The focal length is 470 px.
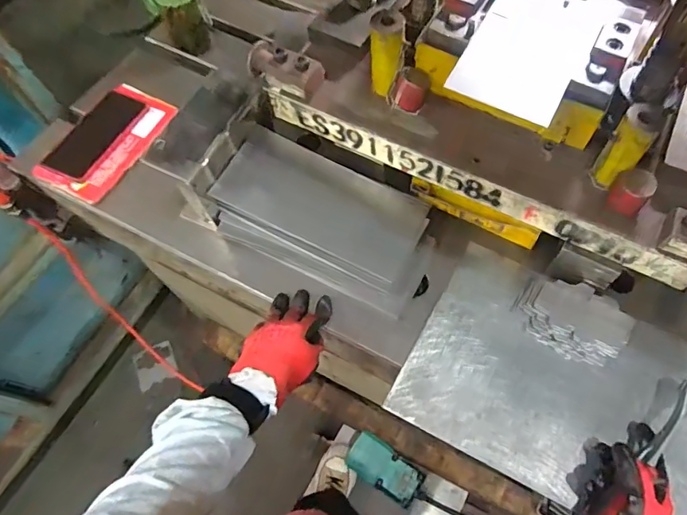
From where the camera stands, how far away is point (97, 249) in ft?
4.741

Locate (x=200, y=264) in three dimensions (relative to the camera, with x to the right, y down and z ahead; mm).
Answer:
(-186, 10, 665)

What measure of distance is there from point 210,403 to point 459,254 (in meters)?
0.375

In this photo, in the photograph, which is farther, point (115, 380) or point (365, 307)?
point (115, 380)

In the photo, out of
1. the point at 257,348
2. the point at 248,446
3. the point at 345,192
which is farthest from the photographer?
the point at 345,192

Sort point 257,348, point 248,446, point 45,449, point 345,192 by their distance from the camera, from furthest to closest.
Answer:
point 45,449, point 345,192, point 257,348, point 248,446

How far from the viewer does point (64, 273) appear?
4.258 feet

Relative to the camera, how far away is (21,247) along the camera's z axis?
1217 mm

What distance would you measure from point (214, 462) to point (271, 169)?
1.247 ft

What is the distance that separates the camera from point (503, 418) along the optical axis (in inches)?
21.47

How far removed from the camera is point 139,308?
1674 millimetres

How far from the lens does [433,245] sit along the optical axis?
2.141ft

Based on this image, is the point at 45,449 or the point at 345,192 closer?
the point at 345,192

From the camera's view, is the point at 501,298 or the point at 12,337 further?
the point at 12,337

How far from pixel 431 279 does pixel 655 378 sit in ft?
1.029

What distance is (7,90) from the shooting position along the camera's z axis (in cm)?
103.1

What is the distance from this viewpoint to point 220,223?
26.64 inches

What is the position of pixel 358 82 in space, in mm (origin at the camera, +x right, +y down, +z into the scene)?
(24, -229, 624)

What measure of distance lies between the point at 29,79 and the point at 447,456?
1259 mm

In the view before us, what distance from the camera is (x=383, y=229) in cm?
65.1

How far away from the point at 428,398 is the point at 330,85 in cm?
42.0

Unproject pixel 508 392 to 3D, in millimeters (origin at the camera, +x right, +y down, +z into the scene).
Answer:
(206, 169, 558)

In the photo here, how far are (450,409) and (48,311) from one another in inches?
45.57
